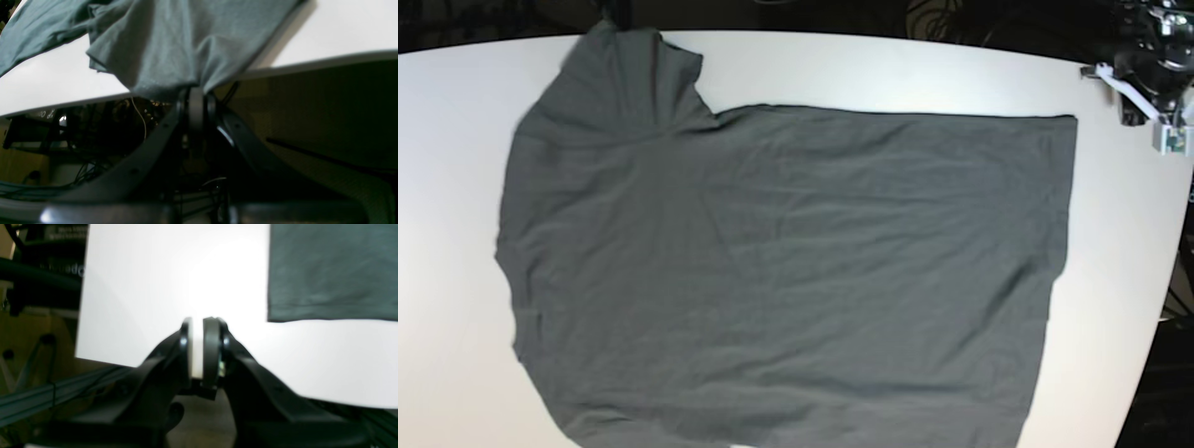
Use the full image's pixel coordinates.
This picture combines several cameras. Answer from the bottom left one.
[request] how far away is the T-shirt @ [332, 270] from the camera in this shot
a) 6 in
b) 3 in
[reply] a)
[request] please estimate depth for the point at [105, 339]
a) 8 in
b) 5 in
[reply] a)
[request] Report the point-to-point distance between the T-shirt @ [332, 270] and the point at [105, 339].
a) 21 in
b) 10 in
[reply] b)
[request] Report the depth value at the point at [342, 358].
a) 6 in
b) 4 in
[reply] a)
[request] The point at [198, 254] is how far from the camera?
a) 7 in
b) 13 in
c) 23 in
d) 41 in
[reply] a)
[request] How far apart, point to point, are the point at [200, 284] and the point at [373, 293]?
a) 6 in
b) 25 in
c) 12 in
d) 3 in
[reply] a)
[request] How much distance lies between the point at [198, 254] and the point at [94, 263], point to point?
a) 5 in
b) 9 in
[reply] a)
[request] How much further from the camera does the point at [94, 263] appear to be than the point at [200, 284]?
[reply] 1 in
